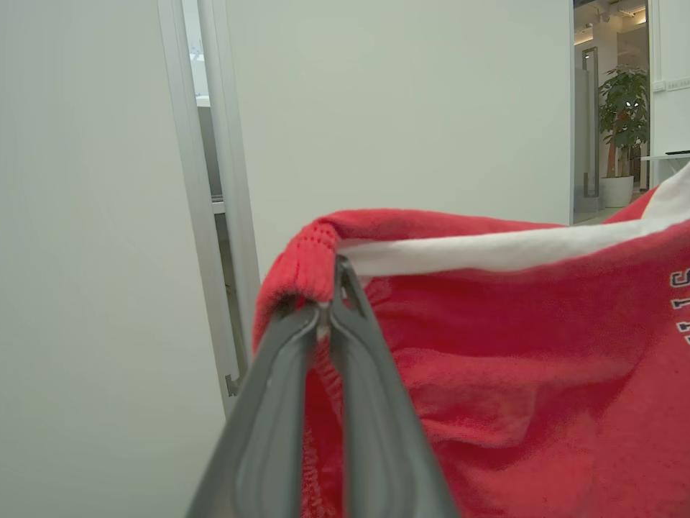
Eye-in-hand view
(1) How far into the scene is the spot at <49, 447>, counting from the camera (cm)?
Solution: around 39.3 cm
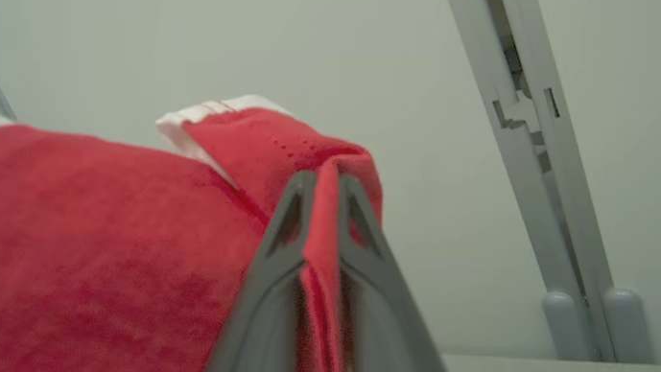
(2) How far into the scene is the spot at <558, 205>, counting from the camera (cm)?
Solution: around 57.0 cm
